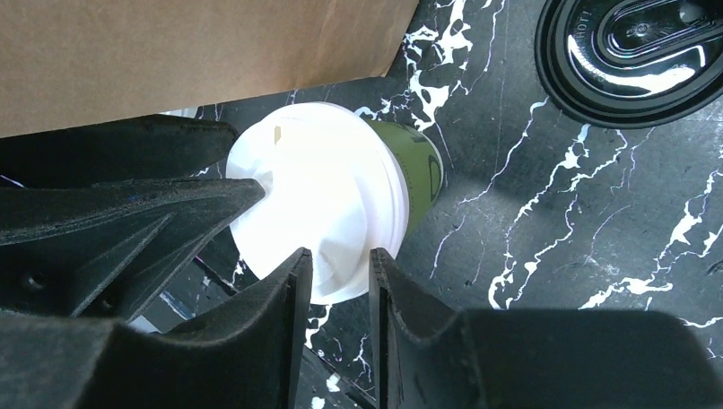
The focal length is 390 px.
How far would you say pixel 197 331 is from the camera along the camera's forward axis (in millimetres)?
68

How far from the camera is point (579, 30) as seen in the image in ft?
0.595

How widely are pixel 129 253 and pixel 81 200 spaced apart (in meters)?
0.027

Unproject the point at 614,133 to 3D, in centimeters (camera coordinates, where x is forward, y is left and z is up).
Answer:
(20.9, -13.6, 3.8)

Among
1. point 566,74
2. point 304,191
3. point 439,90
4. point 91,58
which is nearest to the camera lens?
point 91,58

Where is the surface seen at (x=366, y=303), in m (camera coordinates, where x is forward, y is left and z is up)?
(0.310, -0.004, -0.079)

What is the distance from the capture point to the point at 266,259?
0.173 meters

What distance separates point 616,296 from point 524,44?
0.155m

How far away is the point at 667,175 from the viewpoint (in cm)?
20.2

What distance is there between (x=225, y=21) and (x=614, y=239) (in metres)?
0.224

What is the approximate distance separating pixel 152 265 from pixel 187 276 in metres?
0.283

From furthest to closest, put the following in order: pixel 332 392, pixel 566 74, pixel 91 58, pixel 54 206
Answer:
pixel 332 392 > pixel 566 74 > pixel 54 206 > pixel 91 58

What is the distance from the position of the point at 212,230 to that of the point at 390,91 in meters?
0.156

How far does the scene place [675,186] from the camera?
0.202 m

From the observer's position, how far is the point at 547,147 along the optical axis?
22.6cm

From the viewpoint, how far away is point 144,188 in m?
0.130

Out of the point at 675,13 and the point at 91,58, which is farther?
the point at 675,13

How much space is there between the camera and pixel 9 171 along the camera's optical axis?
13.4 centimetres

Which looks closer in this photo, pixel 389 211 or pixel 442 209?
pixel 389 211

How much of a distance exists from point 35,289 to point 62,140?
0.051 metres

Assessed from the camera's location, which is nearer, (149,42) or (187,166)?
(149,42)

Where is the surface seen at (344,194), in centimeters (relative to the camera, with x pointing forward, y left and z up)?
(14.6, 0.7, 0.4)

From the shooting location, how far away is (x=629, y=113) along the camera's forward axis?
193 mm
